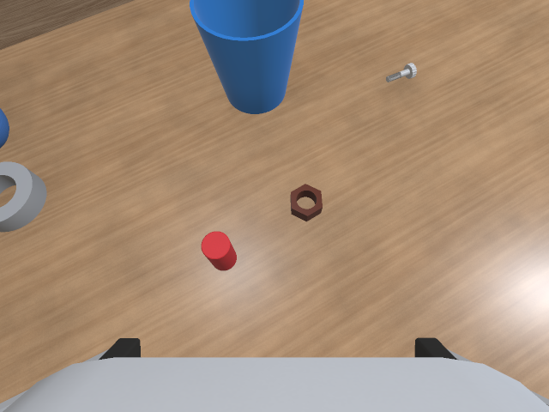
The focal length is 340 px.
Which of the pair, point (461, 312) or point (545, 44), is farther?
point (545, 44)

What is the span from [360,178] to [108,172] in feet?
0.755

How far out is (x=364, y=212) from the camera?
11.47 inches

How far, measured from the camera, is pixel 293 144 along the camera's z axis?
319 millimetres

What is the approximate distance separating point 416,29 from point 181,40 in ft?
0.851

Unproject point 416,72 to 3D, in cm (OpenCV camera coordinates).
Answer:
(14.1, -13.3, 33.7)

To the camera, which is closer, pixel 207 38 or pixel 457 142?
pixel 207 38

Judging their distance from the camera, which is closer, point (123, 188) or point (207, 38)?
point (207, 38)

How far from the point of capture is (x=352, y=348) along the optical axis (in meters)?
0.250

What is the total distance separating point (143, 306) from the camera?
0.869 ft

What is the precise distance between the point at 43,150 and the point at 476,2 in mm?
490

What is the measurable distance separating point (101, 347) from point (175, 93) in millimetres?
241

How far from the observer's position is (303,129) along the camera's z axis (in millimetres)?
326

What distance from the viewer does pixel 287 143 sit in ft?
1.050

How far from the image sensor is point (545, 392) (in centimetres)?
23.6

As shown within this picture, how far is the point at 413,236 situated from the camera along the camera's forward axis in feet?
0.925

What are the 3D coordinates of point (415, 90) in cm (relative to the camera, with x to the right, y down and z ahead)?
(14.2, -11.6, 34.1)
